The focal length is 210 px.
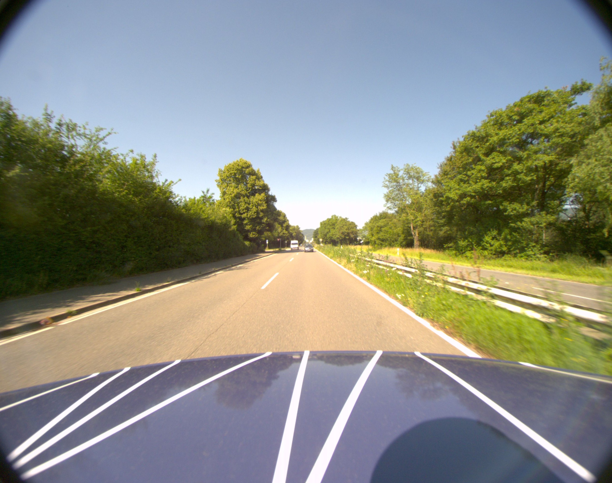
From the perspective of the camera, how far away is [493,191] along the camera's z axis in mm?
19123

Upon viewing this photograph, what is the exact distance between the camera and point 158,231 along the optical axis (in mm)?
12185

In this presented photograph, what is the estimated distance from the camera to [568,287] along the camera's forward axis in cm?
855

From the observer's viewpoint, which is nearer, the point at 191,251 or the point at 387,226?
the point at 191,251

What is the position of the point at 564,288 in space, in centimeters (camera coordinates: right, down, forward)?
(971, 168, 812)

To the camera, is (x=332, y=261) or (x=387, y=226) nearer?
(x=332, y=261)

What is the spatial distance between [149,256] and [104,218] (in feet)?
10.4

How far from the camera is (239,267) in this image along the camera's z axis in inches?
653

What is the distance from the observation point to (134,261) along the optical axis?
10.5 metres

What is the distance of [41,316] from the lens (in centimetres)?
521

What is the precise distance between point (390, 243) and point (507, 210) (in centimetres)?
2608

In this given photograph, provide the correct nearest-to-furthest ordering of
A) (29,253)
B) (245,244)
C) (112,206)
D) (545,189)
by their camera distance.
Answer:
(29,253)
(112,206)
(545,189)
(245,244)

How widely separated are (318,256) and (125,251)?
1758 centimetres

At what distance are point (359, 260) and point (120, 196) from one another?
12.3 meters

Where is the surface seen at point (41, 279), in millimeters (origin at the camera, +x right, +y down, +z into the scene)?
(-8388, 1132, 6782)

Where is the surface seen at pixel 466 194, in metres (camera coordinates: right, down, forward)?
(13.95, -4.35, 18.83)

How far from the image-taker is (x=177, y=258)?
45.5ft

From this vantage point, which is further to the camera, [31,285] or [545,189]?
[545,189]

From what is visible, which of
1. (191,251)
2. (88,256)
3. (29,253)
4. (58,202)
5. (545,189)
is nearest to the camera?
(29,253)

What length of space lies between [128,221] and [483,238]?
25210 mm

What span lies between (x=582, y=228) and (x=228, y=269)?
1286 inches

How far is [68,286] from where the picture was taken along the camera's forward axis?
7651 millimetres

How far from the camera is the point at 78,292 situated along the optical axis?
24.5ft
